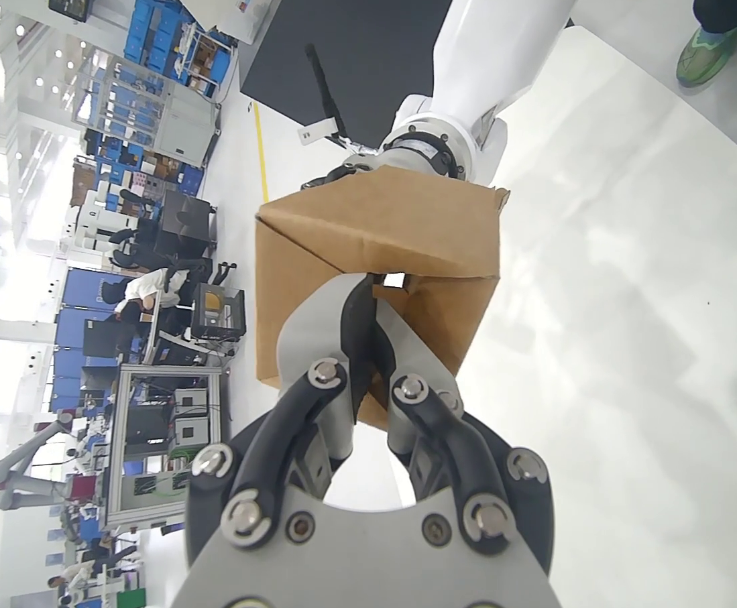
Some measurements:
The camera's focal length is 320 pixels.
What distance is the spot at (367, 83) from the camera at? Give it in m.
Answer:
Approximately 0.947 m.
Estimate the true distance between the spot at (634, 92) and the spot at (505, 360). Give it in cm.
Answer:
Approximately 36.2 cm.
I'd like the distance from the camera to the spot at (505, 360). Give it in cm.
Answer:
Approximately 43.7 cm.
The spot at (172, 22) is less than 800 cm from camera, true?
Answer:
Yes.
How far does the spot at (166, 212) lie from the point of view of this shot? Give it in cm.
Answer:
Approximately 399.7 cm.
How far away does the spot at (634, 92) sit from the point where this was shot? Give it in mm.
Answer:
Approximately 354 mm.
